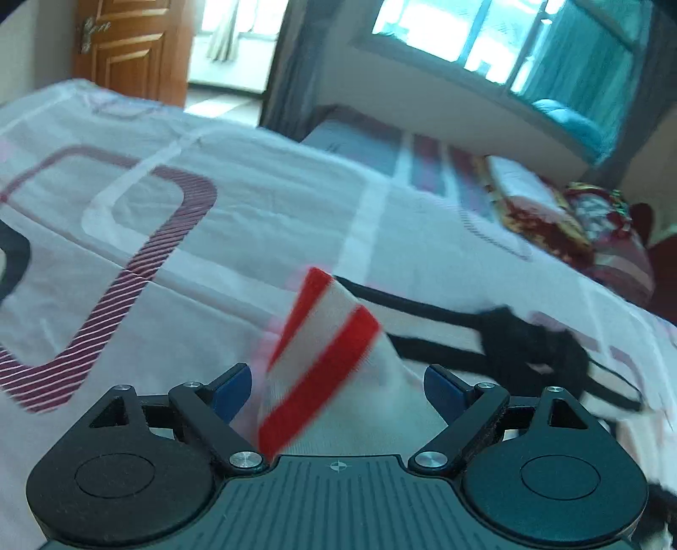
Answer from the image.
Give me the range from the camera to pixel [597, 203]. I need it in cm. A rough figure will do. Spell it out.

one hundred seventeen centimetres

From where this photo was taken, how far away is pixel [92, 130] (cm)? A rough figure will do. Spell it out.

twenty-six centimetres

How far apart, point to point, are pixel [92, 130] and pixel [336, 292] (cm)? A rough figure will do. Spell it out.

thirty-eight centimetres

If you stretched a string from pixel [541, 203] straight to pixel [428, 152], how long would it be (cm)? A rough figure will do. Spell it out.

sixty centimetres

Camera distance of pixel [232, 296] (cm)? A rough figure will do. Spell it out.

twenty centimetres

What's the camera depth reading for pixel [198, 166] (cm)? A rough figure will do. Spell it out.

twenty-six centimetres

